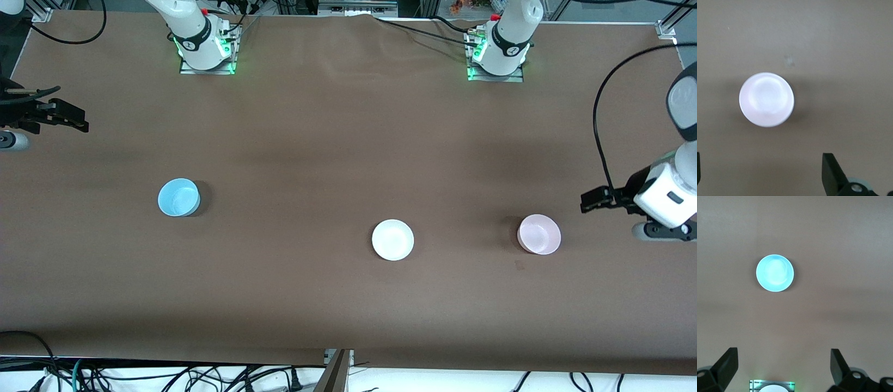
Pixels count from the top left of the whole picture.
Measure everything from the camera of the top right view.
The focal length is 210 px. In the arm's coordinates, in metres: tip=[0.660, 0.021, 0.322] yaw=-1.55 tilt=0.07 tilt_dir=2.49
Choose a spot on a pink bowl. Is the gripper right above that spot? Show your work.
Pink bowl: at (766, 99)
Where the gripper would land: (776, 85)
Offset right in the image ≈ -0.025 m
Offset up in the image ≈ -0.033 m
Image right, in the arm's axes = (cos(yaw), sin(yaw)) = (cos(-1.55), sin(-1.55)) = (0.021, -1.000)
Image up, in the arm's axes = (-sin(yaw), cos(yaw)) = (1.000, 0.021)
Move = offset right × image right + offset up × image up = -0.025 × (0.021, -1.000) + (-0.033) × (1.000, 0.021) = (-0.034, 0.024) m
New position = tip + move = (0.660, 0.021) + (-0.034, 0.024) = (0.626, 0.045) m
Length of the move = √((-0.034)² + 0.024²) = 0.042 m
Lined up (within 0.02 m)? 0.042 ≥ 0.02, so no
